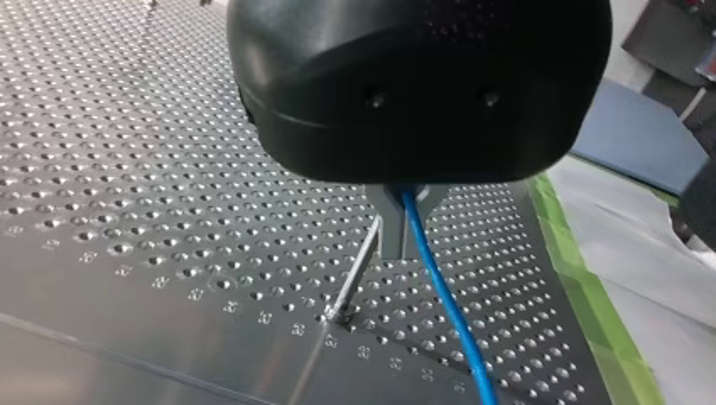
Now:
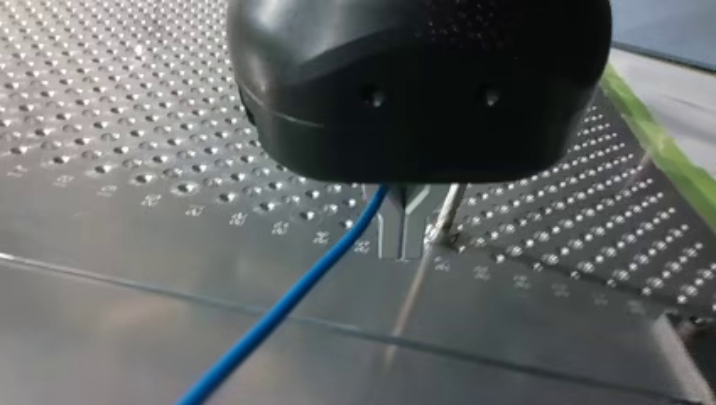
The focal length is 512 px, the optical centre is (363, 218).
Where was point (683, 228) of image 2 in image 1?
[557, 329]
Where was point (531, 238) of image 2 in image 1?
[417, 325]
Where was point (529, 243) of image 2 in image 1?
[414, 329]
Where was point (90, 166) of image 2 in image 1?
[42, 219]
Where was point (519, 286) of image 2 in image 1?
[394, 367]
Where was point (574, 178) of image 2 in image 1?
[474, 272]
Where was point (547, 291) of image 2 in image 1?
[416, 374]
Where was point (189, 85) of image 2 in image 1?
[148, 149]
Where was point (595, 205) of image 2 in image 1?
[484, 299]
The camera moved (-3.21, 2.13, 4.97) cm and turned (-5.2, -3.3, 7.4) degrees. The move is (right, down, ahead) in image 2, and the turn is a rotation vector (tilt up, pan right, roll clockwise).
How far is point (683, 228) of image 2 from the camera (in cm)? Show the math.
Same point in image 1: (557, 329)
Lens distortion: small
Without the rotation = (557, 329) rotated by (5.2, 3.3, -7.4) degrees = (599, 255)
Disparity in x = 599 - 683 = -84 px
Pixels from centre = 599 - 363 = 236 px
Depth = (focal length × move right - pixels from centre × move ahead) / disparity = (512 × (-3.21) - 236 × 4.97) / (-84) = (-1643.52 - 1172.92) / (-84) = -2816.44 / (-84) = 33.5 cm
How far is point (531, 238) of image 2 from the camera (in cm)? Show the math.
Same point in image 1: (417, 325)
Lens distortion: small
Without the rotation = (417, 325) rotated by (5.2, 3.3, -7.4) degrees = (456, 268)
Disparity in x = 456 - 531 = -75 px
Pixels from centre = 456 - 363 = 93 px
Depth = (focal length × move right - pixels from centre × move ahead) / disparity = (512 × (-3.21) - 93 × 4.97) / (-75) = (-1643.52 - 462.21) / (-75) = -2105.73 / (-75) = 28.1 cm
